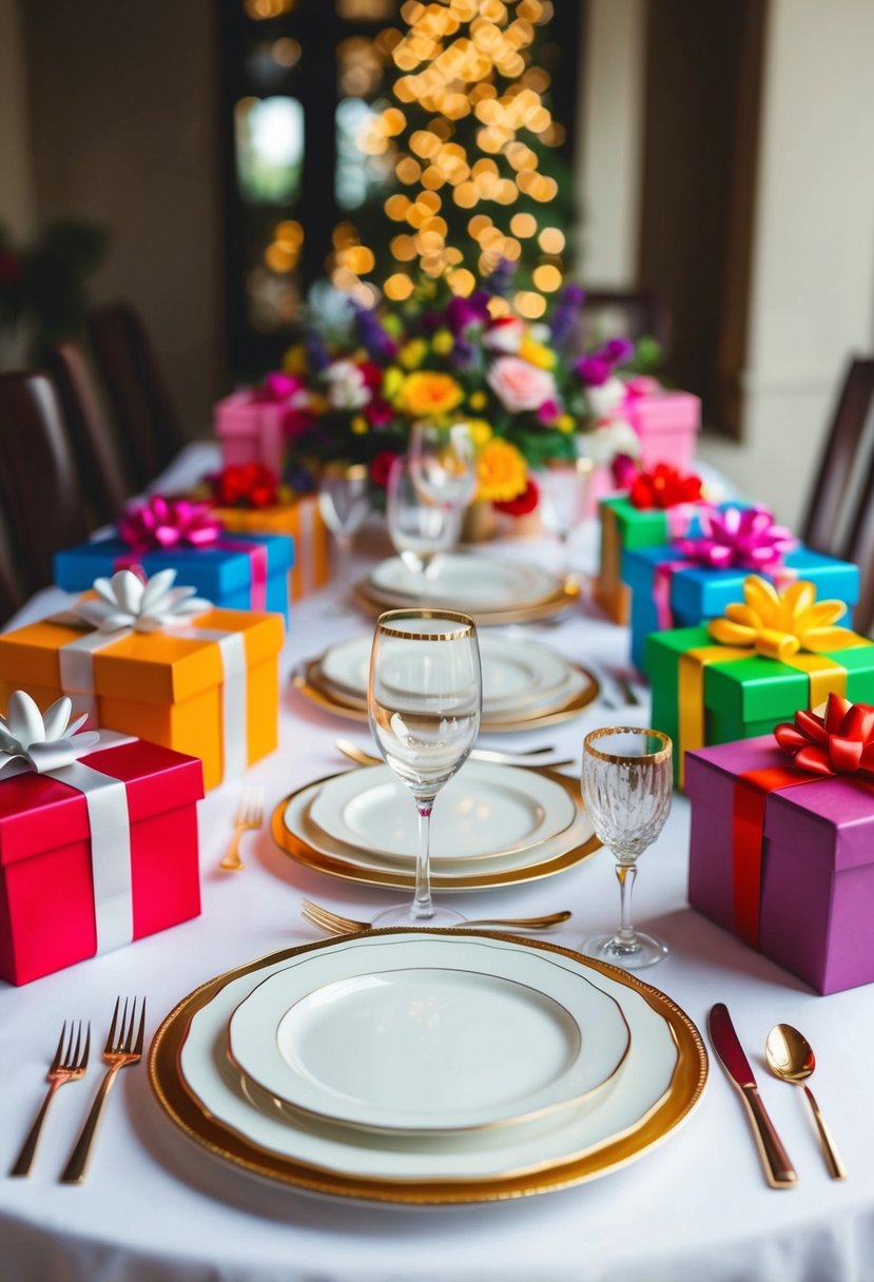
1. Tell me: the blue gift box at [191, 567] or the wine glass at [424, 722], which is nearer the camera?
The wine glass, I think.
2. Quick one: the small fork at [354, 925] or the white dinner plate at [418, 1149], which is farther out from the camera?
My answer is the small fork.
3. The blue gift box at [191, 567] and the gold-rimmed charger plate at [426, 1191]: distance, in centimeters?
approx 103 centimeters
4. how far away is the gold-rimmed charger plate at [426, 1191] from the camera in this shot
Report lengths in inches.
Looks like 47 inches.
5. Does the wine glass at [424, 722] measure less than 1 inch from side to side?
No
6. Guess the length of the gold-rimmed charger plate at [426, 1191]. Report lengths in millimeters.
325 millimeters.
